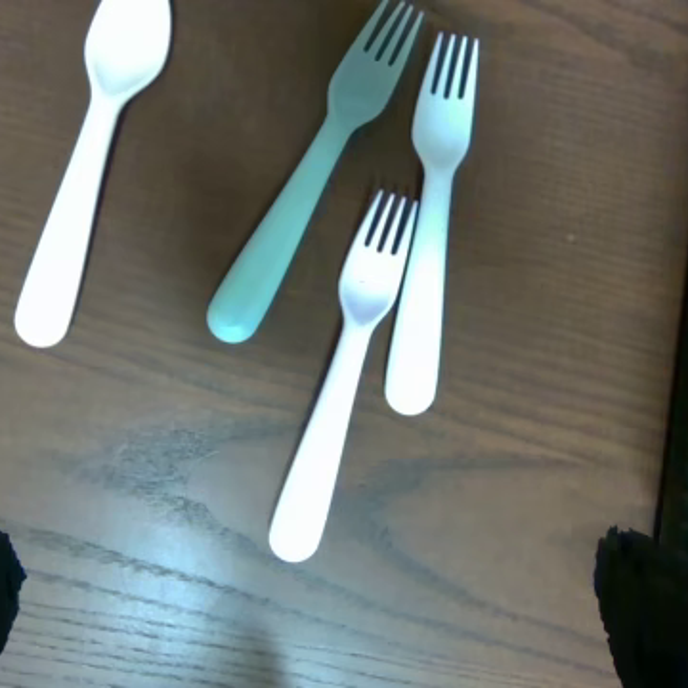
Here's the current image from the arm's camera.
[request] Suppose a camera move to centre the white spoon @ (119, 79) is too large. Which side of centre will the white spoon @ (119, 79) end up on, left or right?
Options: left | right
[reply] right
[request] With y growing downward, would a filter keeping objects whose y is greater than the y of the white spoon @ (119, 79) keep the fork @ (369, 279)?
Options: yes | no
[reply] yes
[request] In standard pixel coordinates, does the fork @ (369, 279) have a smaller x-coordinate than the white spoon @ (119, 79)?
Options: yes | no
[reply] no
